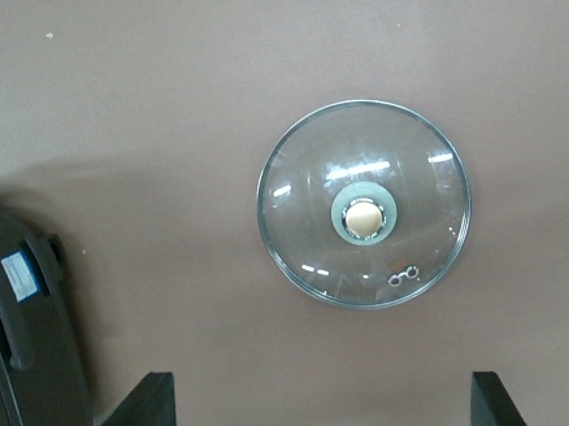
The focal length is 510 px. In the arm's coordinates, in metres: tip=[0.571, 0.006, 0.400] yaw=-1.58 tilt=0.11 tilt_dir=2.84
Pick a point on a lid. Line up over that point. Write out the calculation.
Lid: at (365, 195)
Where the gripper would land: (357, 184)
Offset right in the image ≈ 0.008 m
Offset up in the image ≈ -0.009 m
Image right, in the arm's axes = (cos(yaw), sin(yaw)) = (cos(-1.58), sin(-1.58)) = (-0.009, -1.000)
Image up, in the arm's axes = (-sin(yaw), cos(yaw)) = (1.000, -0.009)
Move = offset right × image right + offset up × image up = 0.008 × (-0.009, -1.000) + (-0.009) × (1.000, -0.009) = (-0.009, -0.008) m
New position = tip + move = (0.571, 0.006) + (-0.009, -0.008) = (0.562, -0.002) m
Length of the move = √((-0.009)² + (-0.008)²) = 0.012 m
Lined up before the move (within 0.02 m)? 0.012 < 0.02, so yes
